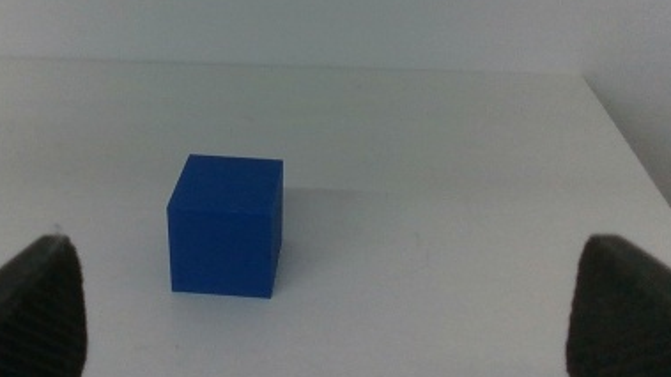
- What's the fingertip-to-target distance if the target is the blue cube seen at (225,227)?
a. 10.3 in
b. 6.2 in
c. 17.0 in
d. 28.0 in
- a.
